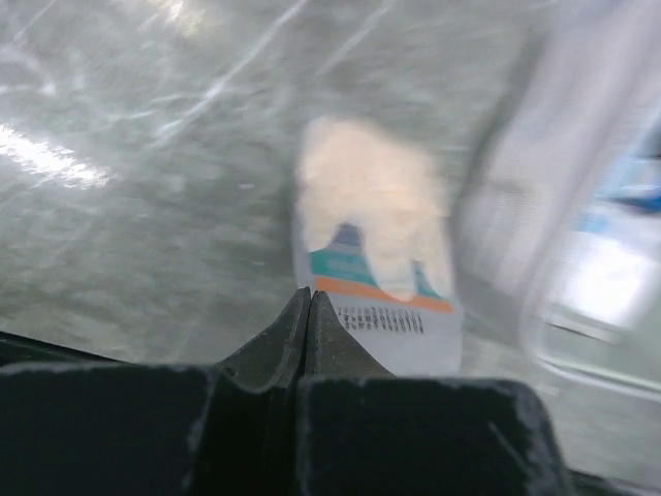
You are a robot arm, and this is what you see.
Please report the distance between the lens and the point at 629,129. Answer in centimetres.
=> Looks like 17.8 centimetres.
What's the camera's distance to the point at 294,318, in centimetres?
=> Its depth is about 11.1 centimetres.
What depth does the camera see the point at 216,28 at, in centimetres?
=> 18.5 centimetres.
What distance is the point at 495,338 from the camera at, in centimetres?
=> Roughly 31.7 centimetres from the viewpoint.
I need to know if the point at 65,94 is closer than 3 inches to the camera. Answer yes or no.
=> no
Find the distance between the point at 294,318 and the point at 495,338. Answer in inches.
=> I get 10.0 inches.
